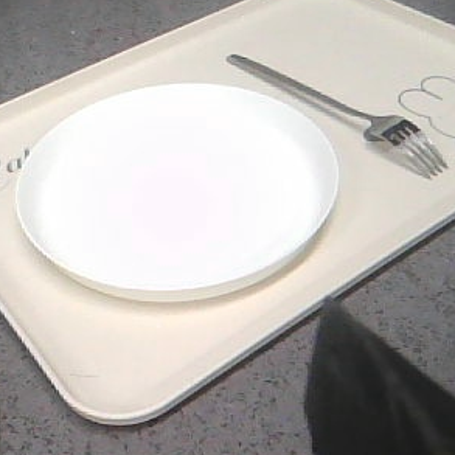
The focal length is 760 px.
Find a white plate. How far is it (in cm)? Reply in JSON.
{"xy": [179, 190], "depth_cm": 45.0}
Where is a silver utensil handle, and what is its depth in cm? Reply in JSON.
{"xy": [244, 64], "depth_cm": 55.3}
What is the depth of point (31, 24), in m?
0.647
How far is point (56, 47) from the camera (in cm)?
61.1
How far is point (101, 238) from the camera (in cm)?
42.4
